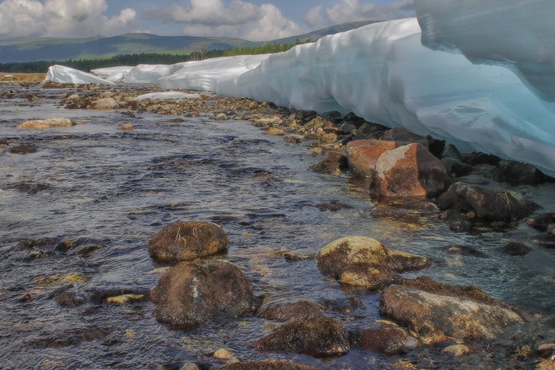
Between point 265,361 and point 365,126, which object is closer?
point 265,361

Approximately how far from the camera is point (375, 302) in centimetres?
412

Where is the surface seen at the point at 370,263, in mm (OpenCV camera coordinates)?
(711, 607, 4652)

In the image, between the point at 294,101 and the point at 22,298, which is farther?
the point at 294,101

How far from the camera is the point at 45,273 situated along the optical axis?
464 centimetres

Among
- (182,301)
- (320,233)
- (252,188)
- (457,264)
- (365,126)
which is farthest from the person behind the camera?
(365,126)

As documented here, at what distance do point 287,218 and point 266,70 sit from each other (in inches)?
594

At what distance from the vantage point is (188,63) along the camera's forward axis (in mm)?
42219

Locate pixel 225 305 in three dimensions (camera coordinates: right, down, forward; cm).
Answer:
(-34, 79, 395)

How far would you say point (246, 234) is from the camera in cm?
579

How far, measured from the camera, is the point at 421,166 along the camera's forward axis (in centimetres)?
743

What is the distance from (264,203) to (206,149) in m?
4.77

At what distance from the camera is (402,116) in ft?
34.3

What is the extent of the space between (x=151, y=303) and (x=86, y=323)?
0.47 meters

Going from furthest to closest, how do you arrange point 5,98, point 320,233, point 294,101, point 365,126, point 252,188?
point 5,98
point 294,101
point 365,126
point 252,188
point 320,233

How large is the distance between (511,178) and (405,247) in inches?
122

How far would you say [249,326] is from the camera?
12.3 ft

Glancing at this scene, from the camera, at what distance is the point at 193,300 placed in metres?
3.89

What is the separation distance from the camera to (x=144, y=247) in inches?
209

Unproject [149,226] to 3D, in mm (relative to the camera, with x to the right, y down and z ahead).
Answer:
(-1296, 414, 6060)

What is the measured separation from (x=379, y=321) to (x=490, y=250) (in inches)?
75.7

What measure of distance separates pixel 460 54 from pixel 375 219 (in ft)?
13.8

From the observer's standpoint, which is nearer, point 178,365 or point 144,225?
point 178,365
